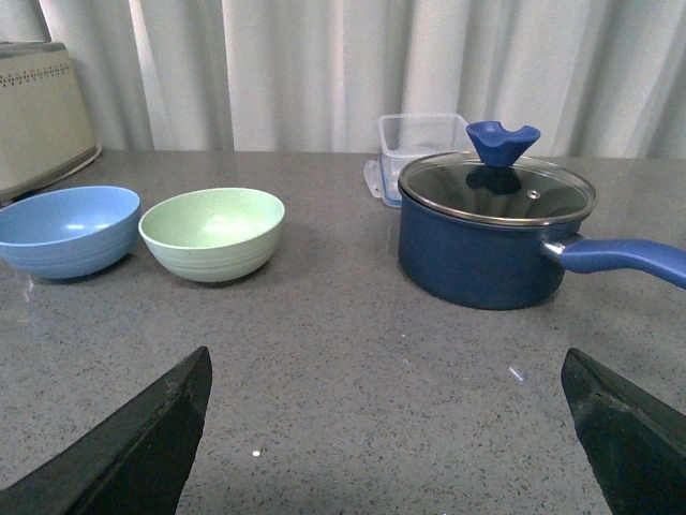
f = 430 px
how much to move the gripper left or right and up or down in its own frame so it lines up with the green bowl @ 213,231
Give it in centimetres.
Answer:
14.9cm left, 13.2cm down
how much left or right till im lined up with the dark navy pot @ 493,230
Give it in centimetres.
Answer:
10.4cm right
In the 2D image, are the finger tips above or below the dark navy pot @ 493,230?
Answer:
below
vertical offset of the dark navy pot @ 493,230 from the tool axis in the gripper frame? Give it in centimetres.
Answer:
7.0cm down
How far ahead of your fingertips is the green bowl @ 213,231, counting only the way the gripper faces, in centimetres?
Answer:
around 34.0cm
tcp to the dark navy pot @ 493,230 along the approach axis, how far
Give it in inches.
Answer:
around 8.5in
